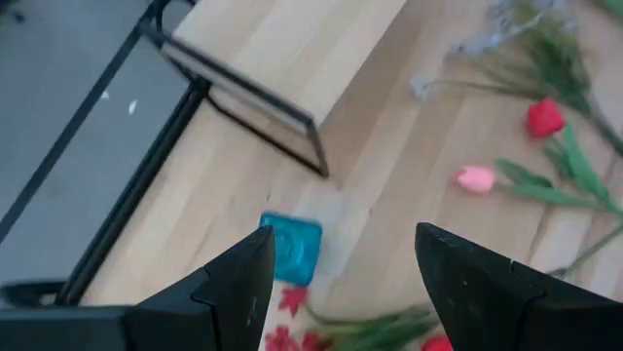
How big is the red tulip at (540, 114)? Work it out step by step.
True size ≈ 4.2 cm
Edge pixels: (535, 103), (550, 134)
Size in pixels = √((550 − 535)² + (134 − 103)²) = 34 px
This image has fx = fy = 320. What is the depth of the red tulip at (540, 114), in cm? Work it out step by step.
Distance from the camera = focal length × true size ÷ size in pixels = 320 × 4.2 ÷ 34 = 39.5 cm
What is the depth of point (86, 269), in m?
0.420
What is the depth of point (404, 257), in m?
0.389
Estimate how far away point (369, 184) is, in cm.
41.8
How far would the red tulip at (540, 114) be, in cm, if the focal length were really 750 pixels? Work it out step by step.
Distance from the camera = focal length × true size ÷ size in pixels = 750 × 4.2 ÷ 34 = 92.6 cm
